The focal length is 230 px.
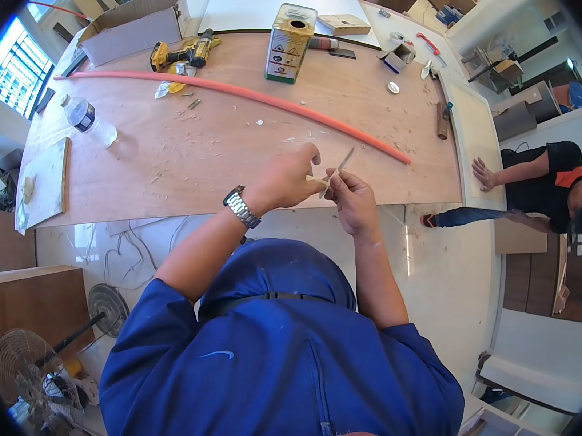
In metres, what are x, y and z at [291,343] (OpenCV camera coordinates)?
(0.000, 0.125, 0.200)

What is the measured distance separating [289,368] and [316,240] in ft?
4.224

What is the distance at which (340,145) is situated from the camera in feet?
2.131

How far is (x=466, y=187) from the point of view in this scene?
0.730 m

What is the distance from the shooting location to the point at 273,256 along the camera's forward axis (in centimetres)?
35.2

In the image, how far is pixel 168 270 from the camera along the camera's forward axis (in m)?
0.276

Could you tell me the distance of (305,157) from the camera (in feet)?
1.095

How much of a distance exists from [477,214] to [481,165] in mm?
641

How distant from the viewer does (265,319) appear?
0.232 metres

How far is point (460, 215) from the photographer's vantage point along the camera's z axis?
134.5cm

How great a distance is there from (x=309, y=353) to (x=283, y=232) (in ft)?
3.923

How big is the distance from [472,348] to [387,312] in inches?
119.15

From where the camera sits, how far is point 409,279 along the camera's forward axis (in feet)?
5.177

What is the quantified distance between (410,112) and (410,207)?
3.314 ft

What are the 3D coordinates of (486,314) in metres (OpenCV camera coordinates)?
(2.417, 1.192, 1.771)

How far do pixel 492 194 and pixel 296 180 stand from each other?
1.086m

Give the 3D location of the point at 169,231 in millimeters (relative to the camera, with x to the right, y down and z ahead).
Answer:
(-780, 84, 1283)

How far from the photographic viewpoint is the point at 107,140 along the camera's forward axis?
1.623ft
